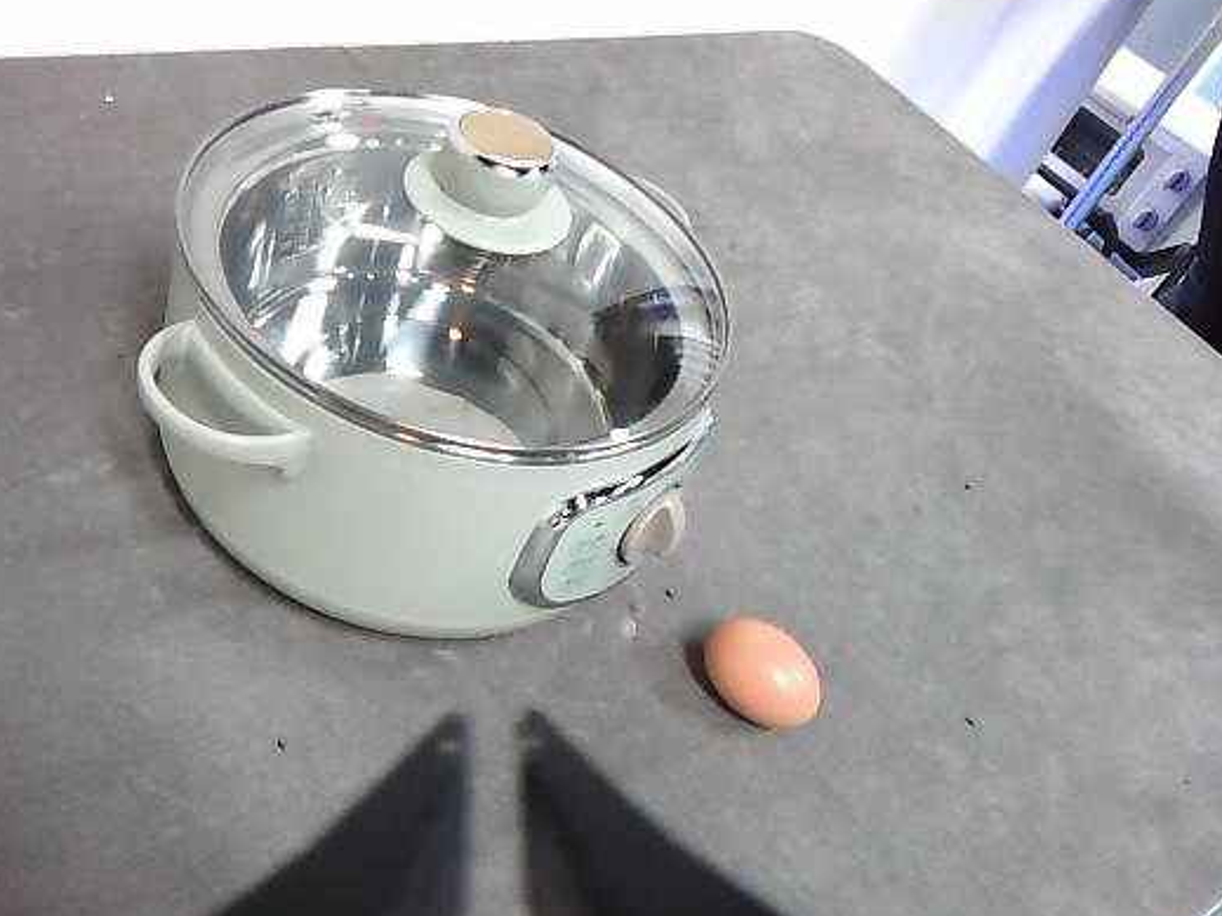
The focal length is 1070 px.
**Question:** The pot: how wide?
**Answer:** 22.4cm

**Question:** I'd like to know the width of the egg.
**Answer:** 6.0cm

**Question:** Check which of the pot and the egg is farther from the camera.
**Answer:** The egg

